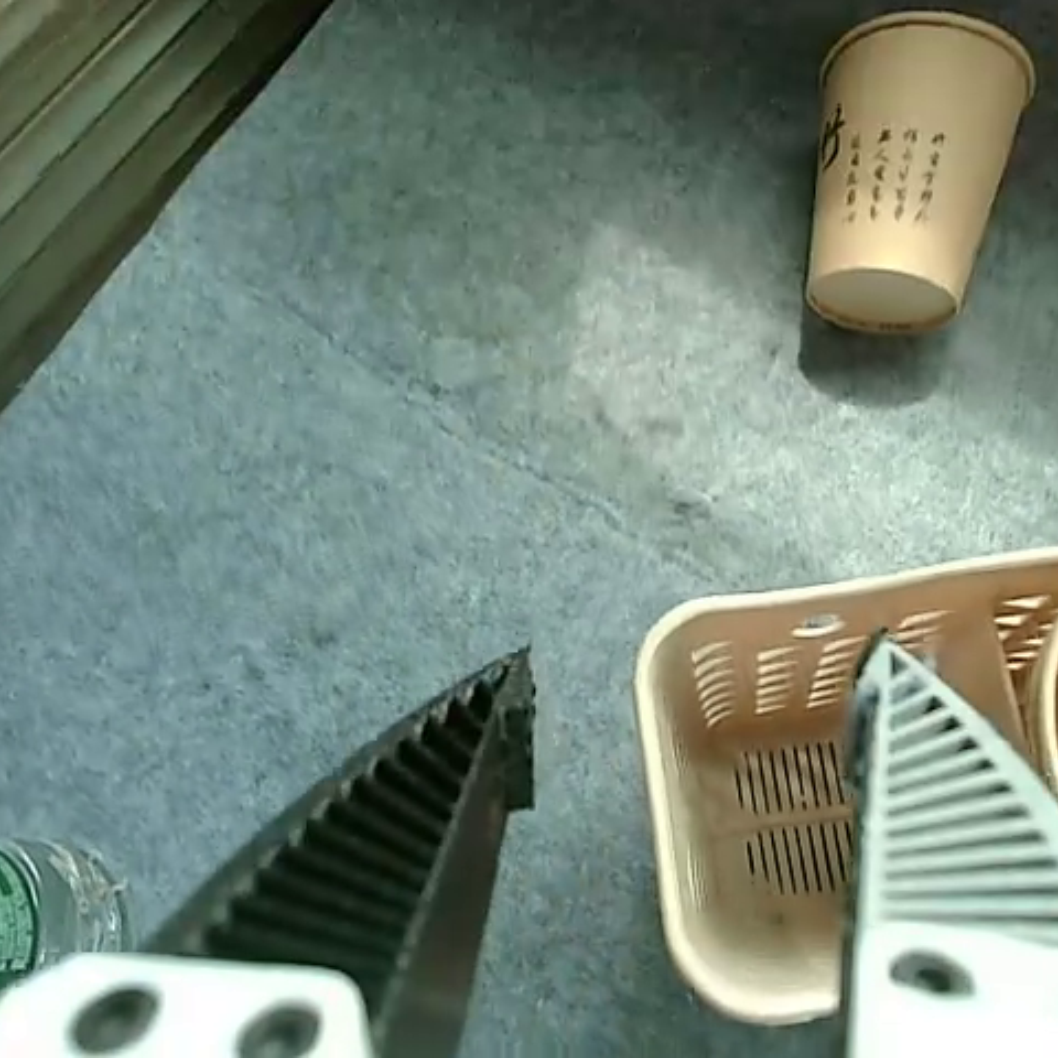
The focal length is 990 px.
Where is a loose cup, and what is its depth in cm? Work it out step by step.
Location: (911, 166)
Edge pixels: (818, 164), (1002, 179)
Apparent span = √((1002 - 818)² + (179 - 164)²) = 185 px
True span ≈ 6.3 cm
Distance from the camera = focal length · true span / apparent span = 990 · 6.3 / 185 = 33.7 cm
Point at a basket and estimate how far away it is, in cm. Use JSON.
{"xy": [964, 644], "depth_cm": 22.0}
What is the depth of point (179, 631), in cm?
38.7
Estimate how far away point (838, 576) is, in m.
0.35
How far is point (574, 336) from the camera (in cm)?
40.0
